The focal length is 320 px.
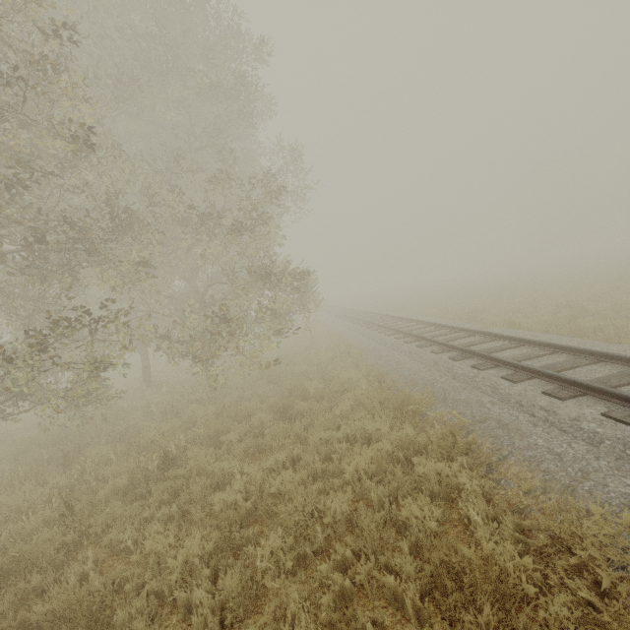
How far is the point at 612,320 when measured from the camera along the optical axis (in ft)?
34.1

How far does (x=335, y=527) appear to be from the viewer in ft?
14.3

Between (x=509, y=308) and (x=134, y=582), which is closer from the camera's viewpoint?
(x=134, y=582)

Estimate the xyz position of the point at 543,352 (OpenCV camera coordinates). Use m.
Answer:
(5.61, 0.93, 7.72)

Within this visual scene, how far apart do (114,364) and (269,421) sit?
3.88m

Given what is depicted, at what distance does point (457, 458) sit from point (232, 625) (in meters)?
3.74

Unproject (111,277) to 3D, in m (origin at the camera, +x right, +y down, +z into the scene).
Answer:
(-4.89, -0.91, 7.58)

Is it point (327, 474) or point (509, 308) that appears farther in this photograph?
point (509, 308)

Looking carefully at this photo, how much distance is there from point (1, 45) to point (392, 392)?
1264cm

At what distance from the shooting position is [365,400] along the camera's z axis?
298 inches

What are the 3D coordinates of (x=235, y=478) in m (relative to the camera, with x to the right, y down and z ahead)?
(-1.45, 3.00, 5.77)

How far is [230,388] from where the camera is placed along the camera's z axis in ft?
40.6

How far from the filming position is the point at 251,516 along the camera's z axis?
5.02 meters

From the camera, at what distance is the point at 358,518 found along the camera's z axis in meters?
4.13

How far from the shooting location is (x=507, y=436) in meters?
4.94

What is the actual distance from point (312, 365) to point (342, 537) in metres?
7.58

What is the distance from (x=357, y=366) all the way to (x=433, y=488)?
7430mm

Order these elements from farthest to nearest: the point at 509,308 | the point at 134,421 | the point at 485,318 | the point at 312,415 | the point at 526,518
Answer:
the point at 509,308 → the point at 485,318 → the point at 134,421 → the point at 312,415 → the point at 526,518

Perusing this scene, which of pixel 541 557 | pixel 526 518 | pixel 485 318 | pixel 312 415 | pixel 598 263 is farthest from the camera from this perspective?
pixel 598 263

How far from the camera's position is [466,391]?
6.90m

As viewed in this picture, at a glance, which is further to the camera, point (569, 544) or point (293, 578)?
point (293, 578)

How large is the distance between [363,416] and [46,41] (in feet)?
28.8

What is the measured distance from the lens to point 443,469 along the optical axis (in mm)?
4438
